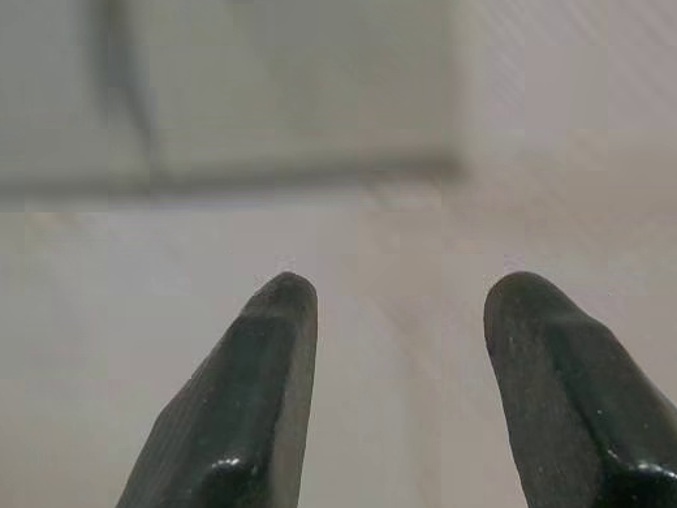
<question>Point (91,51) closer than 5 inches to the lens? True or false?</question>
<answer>False.</answer>
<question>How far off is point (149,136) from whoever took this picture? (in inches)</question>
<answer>It's roughly 9 inches from the lens.</answer>
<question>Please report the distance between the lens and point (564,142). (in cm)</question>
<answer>That's 17 centimetres.</answer>
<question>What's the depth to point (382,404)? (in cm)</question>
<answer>About 23 centimetres.</answer>
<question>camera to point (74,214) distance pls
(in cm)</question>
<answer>Point (74,214) sits about 25 centimetres away.</answer>
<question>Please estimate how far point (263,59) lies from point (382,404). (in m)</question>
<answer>Estimated: 0.15 metres.</answer>
